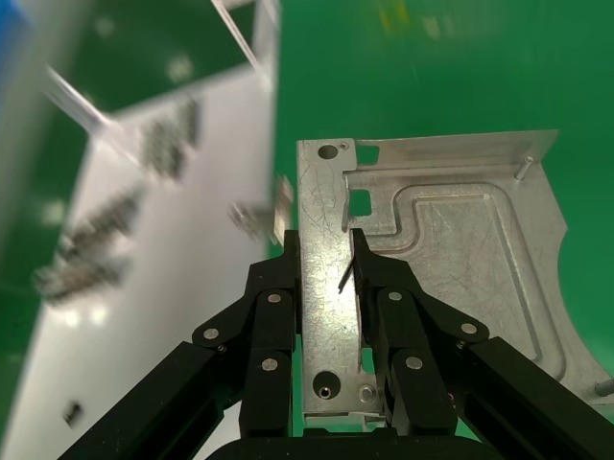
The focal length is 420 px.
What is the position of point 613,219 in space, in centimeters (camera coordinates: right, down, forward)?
(22.0, -0.7, 30.4)

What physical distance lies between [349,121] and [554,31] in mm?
203

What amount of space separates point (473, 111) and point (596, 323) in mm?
201

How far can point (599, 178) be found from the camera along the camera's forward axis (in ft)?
1.05

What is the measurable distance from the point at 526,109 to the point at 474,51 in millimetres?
87

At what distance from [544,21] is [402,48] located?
13.1 cm

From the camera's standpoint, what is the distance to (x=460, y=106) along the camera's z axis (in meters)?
0.39

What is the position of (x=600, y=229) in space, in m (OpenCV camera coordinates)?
(0.210, 0.000, 0.303)

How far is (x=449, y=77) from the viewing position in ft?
1.33

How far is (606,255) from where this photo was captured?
29.5cm

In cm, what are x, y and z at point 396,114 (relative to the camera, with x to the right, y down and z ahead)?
(8.6, -11.1, 40.4)

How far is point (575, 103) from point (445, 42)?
138mm

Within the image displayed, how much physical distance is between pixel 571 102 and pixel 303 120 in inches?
9.48

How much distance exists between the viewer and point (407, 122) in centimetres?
39.6

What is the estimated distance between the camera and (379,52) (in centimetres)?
44.7

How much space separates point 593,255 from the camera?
0.976ft

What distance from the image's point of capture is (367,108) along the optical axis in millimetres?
419

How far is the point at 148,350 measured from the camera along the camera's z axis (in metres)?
0.38

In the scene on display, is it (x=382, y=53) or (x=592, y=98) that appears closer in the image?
(x=592, y=98)

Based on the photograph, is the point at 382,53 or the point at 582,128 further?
the point at 382,53
